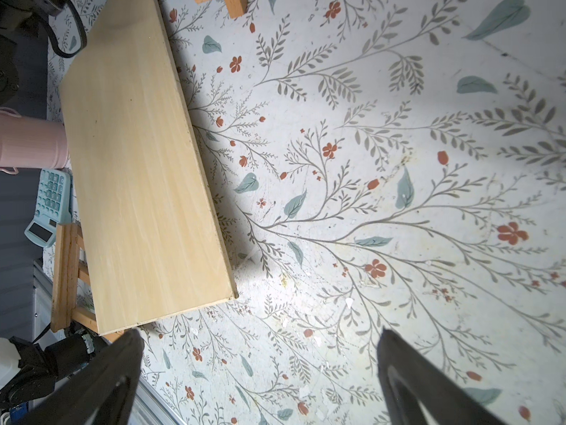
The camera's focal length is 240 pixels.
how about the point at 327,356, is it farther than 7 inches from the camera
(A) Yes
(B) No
A
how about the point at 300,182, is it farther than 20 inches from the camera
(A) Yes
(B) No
B
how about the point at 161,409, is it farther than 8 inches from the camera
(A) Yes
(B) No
A
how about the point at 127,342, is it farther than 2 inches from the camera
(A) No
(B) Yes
B
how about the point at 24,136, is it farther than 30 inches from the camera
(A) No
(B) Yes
A
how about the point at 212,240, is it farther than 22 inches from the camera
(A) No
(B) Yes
A
